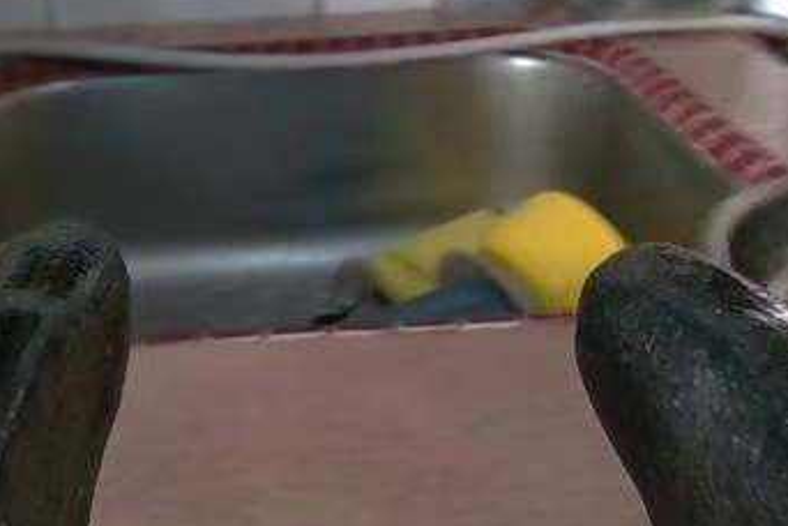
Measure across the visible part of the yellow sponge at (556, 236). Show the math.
Physical size: about 5.2 cm
Edges: (523, 281), (584, 200)
Size in pixels = sqrt((584 - 523)^2 + (281 - 200)^2) = 101 px
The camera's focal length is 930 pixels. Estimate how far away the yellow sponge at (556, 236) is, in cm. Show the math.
Distance from the camera = focal length * physical size / size in pixels = 930 * 5.2 / 101 = 47.9 cm
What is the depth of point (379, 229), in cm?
62.6
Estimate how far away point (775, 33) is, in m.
0.551
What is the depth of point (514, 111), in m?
0.584
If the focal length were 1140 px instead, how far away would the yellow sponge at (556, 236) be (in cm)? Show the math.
Distance from the camera = focal length * physical size / size in pixels = 1140 * 5.2 / 101 = 58.7 cm
